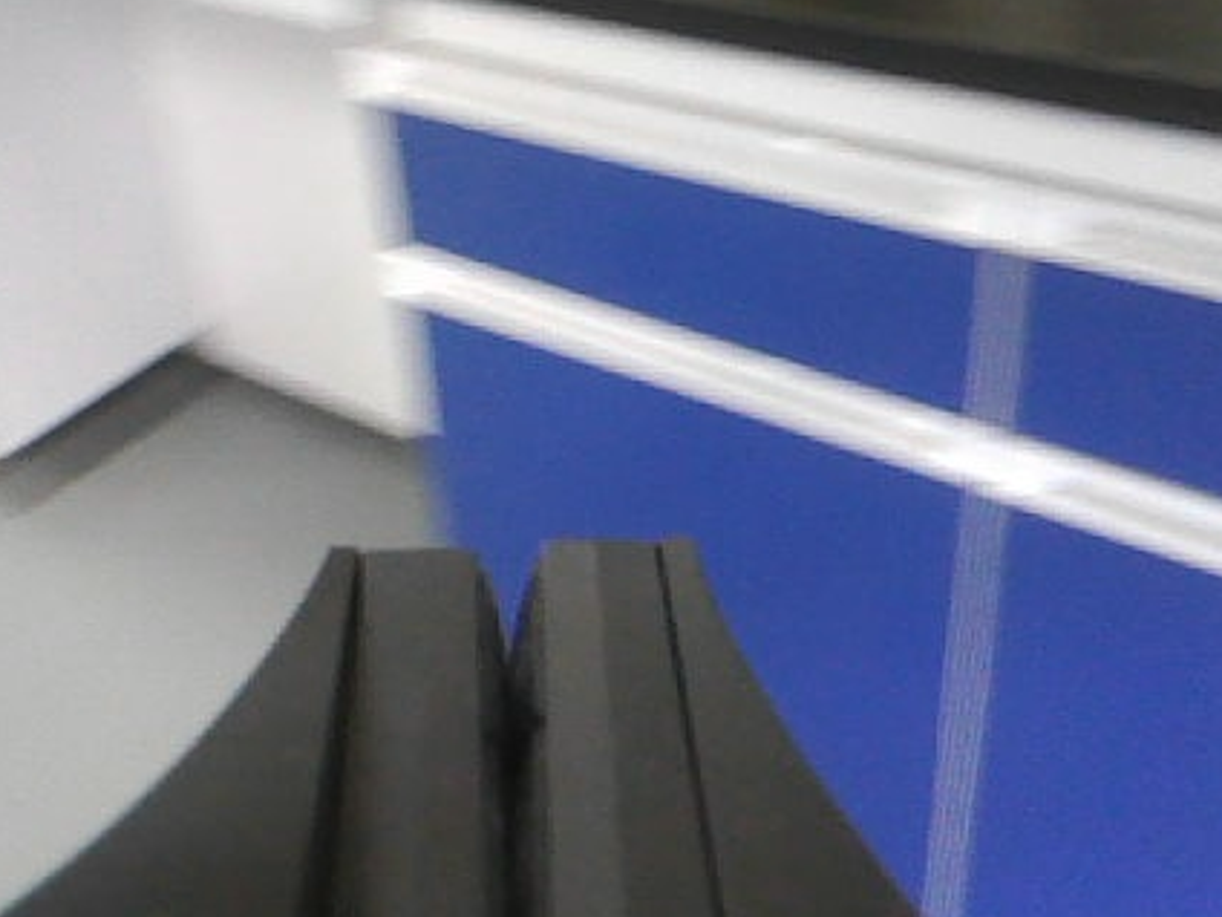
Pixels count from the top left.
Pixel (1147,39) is 0.000 m above the work surface.
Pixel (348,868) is 0.185 m above the work surface.
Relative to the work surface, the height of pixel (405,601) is 0.179 m.
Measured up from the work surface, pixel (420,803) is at 0.184 m.
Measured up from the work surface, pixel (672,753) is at 0.183 m.
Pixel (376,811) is 0.184 m above the work surface.
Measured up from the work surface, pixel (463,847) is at 0.185 m.
